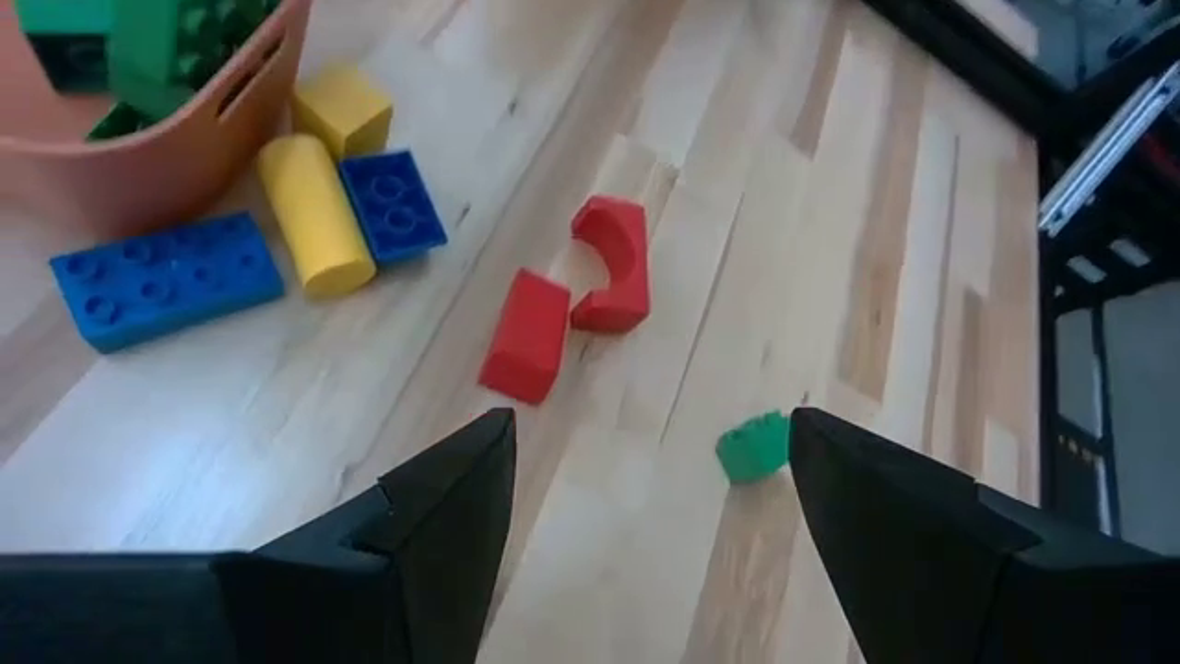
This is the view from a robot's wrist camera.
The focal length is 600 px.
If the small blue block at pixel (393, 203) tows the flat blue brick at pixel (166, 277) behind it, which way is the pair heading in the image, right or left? right
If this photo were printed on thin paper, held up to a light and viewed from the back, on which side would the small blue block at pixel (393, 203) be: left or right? right
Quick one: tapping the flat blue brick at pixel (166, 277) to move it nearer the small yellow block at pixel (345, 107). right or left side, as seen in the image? left
